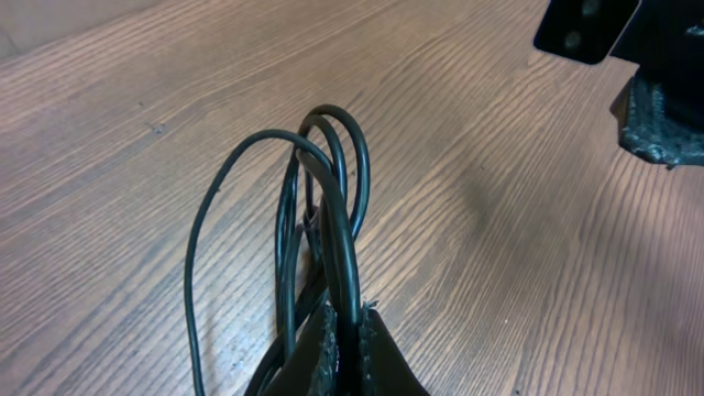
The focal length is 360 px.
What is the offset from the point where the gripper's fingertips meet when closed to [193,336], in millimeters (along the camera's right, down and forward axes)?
(-115, 66, 162)

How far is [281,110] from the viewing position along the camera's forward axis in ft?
1.250

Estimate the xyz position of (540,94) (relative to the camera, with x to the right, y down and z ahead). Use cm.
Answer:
(25.9, -14.4, 49.0)

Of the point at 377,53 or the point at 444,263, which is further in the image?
the point at 377,53

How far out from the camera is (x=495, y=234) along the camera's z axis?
0.356 m

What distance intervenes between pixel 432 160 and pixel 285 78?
189mm

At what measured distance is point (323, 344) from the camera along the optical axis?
0.234ft

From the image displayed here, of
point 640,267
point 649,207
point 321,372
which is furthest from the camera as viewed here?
point 649,207

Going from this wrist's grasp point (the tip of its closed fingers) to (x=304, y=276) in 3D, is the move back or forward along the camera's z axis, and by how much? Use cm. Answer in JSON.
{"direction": "forward", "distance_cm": 20.0}

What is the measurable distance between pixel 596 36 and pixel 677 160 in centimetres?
9.6

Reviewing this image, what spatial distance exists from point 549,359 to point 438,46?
1.322ft

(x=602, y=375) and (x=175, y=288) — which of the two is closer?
(x=175, y=288)

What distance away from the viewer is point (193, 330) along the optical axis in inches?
10.19

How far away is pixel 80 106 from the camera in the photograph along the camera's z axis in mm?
336

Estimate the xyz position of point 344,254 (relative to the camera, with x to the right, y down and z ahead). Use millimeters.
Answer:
(-2, 14, 88)

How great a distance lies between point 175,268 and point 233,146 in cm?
12.7

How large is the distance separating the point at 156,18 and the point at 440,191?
381mm

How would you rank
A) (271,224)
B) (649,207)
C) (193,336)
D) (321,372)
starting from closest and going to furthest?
(321,372) → (193,336) → (271,224) → (649,207)

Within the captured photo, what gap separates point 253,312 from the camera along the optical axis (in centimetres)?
27.4

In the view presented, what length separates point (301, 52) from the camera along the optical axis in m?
0.434

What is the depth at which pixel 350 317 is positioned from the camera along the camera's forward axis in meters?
0.085

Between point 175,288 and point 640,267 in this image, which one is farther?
point 640,267

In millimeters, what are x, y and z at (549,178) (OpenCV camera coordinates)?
(227, -23, 411)

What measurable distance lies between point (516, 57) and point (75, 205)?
1.847 ft

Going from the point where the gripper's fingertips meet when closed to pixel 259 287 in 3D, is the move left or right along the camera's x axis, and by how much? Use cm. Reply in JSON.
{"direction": "left", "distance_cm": 7.4}

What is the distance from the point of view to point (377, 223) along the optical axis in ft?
1.104

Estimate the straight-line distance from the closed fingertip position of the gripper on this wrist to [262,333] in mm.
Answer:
198
